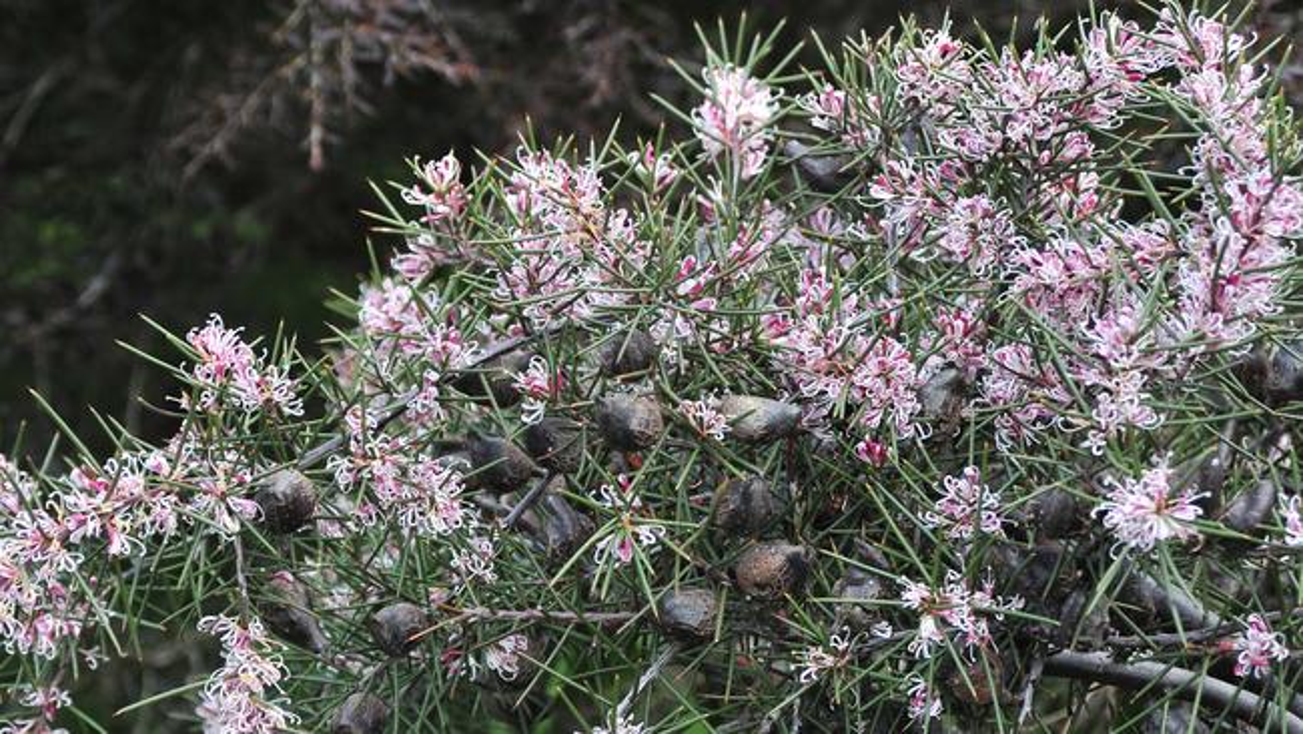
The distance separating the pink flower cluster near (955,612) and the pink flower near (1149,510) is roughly 8 cm.
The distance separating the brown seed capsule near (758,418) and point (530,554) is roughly 11 cm.
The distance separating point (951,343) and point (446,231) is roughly 19 cm.
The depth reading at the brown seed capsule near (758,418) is 76 cm.
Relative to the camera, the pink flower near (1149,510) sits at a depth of 70 cm.
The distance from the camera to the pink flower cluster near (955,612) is 75 cm.
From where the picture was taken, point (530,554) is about 82 cm away.
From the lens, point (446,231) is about 86 cm away.
